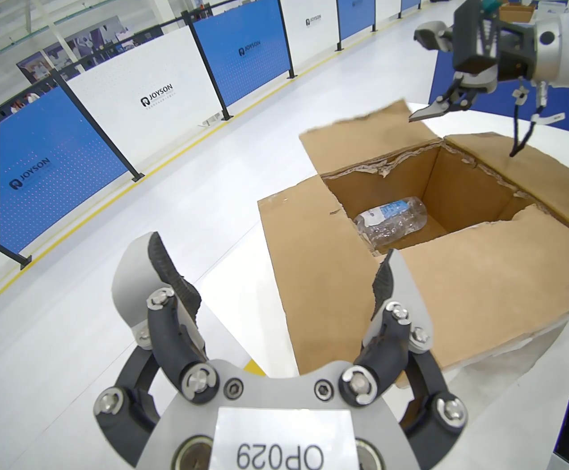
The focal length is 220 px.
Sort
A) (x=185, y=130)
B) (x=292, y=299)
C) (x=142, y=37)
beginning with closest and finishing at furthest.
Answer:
1. (x=292, y=299)
2. (x=142, y=37)
3. (x=185, y=130)

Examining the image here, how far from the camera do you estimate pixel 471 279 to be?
208mm

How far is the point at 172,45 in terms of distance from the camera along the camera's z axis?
204.4cm

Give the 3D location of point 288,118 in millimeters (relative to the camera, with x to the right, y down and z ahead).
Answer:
(50, -1283, 2371)

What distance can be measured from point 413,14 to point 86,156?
269.02 inches

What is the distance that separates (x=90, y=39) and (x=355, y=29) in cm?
532.5

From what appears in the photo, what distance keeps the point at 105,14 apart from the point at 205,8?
397.3 cm

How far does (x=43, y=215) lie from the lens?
182.0cm

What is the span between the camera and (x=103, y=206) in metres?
2.12

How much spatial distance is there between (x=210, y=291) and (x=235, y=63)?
313.6 cm

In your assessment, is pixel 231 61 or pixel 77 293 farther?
pixel 231 61

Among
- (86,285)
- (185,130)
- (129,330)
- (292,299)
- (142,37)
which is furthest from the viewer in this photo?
(185,130)

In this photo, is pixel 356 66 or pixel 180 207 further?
pixel 356 66

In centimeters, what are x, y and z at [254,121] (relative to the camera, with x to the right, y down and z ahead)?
(-34.9, -134.4, 252.3)

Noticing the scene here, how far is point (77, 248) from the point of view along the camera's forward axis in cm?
177.6

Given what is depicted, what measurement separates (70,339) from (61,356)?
107 millimetres

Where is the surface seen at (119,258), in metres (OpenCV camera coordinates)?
(-1.279, 0.184, 1.559)

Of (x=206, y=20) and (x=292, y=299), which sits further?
(x=206, y=20)

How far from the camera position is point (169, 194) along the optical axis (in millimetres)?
1954

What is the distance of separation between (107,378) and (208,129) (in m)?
2.72

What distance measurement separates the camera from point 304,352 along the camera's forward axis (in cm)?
17.8

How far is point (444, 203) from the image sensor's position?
0.41m

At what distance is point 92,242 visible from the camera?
1769 millimetres
